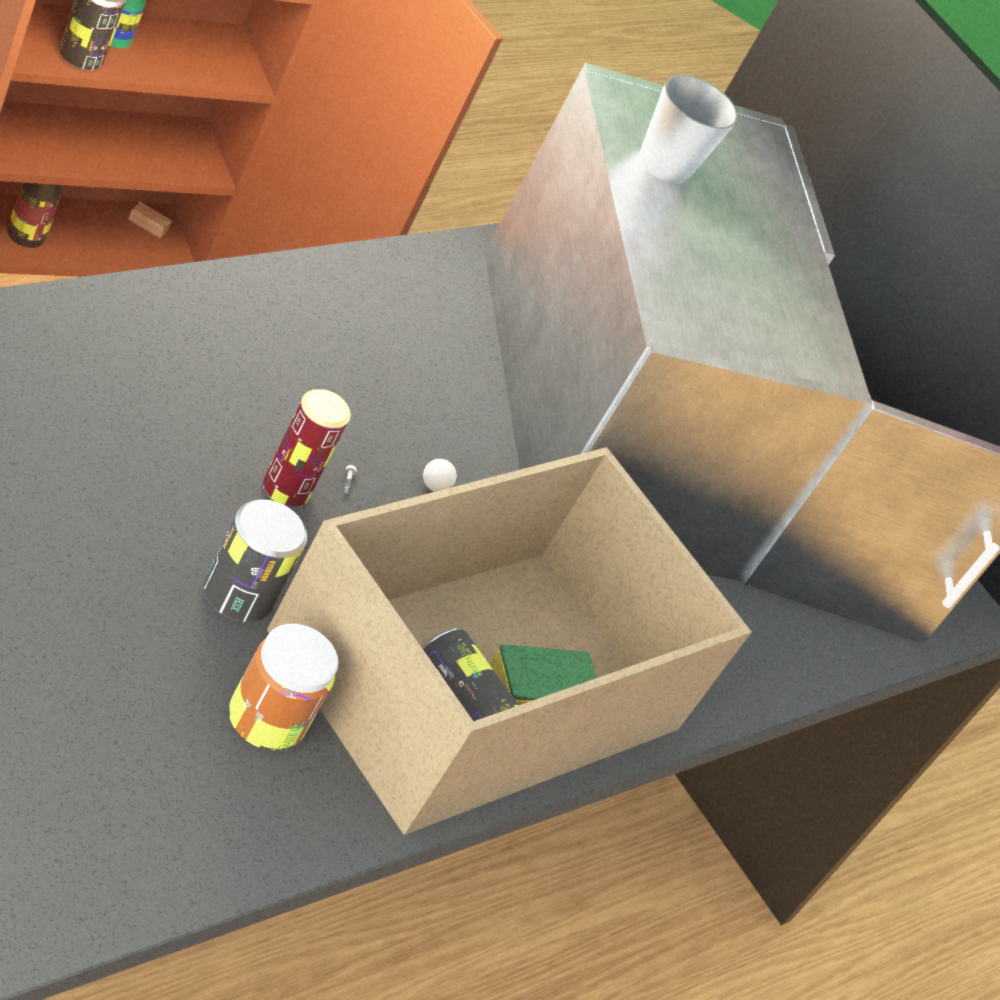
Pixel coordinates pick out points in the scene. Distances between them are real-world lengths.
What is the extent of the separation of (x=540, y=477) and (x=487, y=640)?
184 mm

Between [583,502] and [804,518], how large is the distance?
0.269 metres

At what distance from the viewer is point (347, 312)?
2620mm

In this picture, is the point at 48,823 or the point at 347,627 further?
the point at 347,627

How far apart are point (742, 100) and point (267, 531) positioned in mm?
1076

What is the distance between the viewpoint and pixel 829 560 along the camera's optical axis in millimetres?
2539

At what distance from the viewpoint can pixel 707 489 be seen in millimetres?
2453

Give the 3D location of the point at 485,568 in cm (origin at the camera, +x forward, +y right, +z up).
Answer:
(240.8, -1.6, -7.4)

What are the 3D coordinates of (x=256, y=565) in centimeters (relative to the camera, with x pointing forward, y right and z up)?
(216.7, -23.7, -6.4)

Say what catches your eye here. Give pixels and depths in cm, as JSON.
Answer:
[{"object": "can", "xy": [255, 560], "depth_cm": 216.3}]

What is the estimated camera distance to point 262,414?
244.5 centimetres

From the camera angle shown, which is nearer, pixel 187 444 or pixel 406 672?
pixel 406 672

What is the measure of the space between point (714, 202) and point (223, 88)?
3.368 ft

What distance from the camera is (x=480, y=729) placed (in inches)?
79.92

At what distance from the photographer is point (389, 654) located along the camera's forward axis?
2.090m

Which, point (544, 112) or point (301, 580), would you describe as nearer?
point (301, 580)

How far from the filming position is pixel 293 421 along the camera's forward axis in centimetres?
230.1

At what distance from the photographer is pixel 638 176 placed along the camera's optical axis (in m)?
2.497
